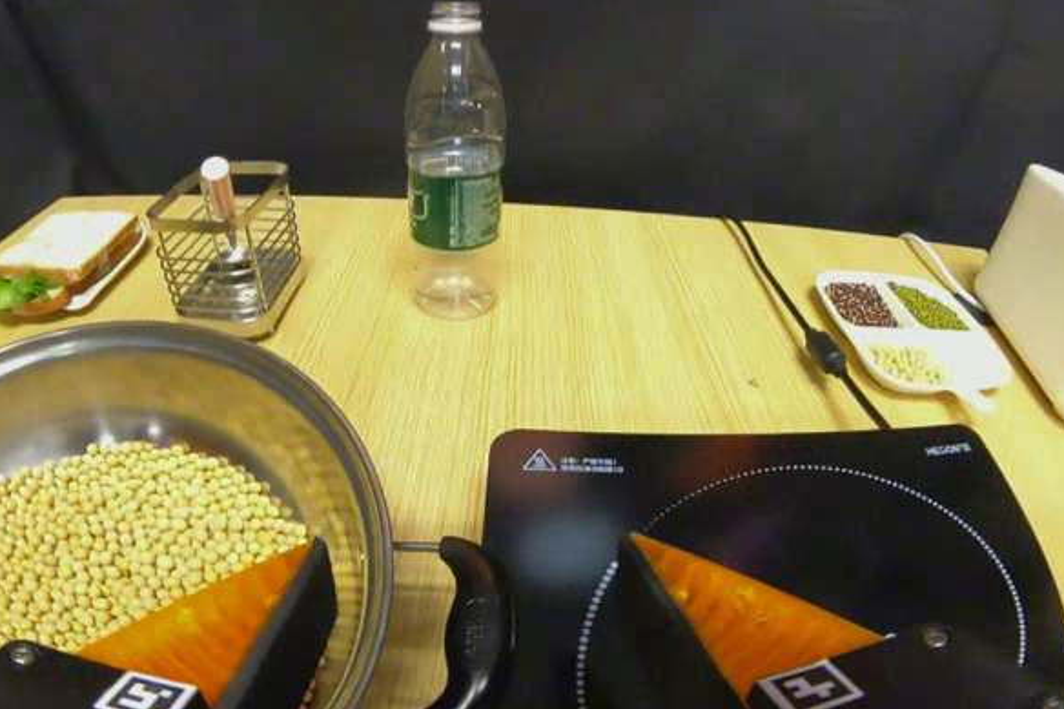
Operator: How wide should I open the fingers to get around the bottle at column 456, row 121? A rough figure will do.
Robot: approximately 6 centimeters
